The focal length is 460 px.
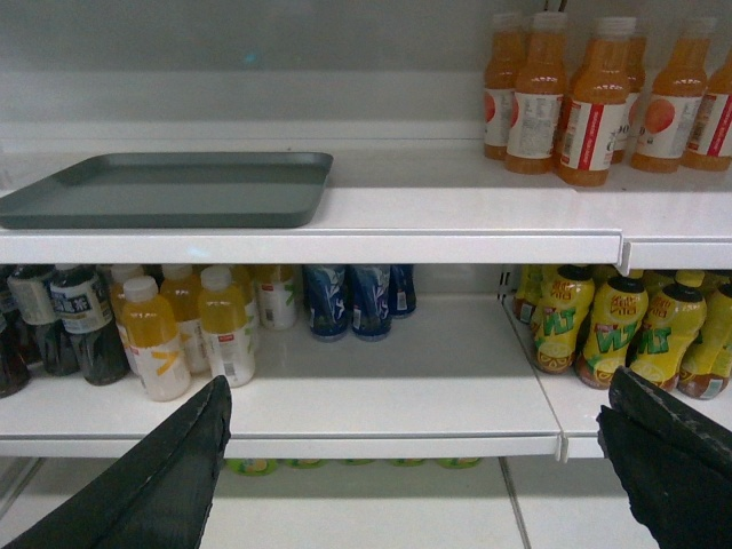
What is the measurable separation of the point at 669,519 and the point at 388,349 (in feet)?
2.36

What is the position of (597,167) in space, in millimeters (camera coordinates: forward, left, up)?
(612, -300, 154)

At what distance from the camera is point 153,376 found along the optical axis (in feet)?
2.13

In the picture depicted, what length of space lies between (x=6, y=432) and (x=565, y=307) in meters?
0.81

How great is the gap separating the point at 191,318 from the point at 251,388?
140mm

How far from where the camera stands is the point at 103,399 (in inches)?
26.96

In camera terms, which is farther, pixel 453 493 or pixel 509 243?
pixel 453 493

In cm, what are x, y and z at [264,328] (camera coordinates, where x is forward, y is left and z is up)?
(84.2, 20.1, -8.6)

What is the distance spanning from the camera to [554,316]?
2.265 ft

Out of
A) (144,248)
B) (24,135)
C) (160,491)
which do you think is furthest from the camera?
(24,135)

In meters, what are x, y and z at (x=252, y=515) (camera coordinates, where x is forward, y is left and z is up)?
(0.807, 0.217, -0.415)

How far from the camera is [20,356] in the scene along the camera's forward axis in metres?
0.70

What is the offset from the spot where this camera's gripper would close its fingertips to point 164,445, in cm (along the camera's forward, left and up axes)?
(-2.6, 4.4, -0.4)

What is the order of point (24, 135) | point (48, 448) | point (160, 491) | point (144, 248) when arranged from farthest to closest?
point (24, 135)
point (48, 448)
point (144, 248)
point (160, 491)

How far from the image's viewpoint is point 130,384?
71.1 cm

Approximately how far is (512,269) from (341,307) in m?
0.36

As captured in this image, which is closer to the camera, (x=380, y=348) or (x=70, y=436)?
(x=70, y=436)

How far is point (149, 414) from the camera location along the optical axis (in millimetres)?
658

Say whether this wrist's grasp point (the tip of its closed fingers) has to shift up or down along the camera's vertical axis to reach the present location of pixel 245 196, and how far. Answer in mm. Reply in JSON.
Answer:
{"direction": "up", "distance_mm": 128}

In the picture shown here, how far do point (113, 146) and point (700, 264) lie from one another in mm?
873

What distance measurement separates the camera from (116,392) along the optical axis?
697 mm

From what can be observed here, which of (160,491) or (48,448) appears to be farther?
(48,448)

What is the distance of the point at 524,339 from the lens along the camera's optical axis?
823 millimetres

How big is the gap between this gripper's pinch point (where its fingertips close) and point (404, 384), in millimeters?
636

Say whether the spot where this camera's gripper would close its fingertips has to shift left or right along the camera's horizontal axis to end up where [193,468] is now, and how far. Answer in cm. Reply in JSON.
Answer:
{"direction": "left", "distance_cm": 4.1}

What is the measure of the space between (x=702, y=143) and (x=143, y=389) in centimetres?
91.9

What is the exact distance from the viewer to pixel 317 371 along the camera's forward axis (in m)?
0.74
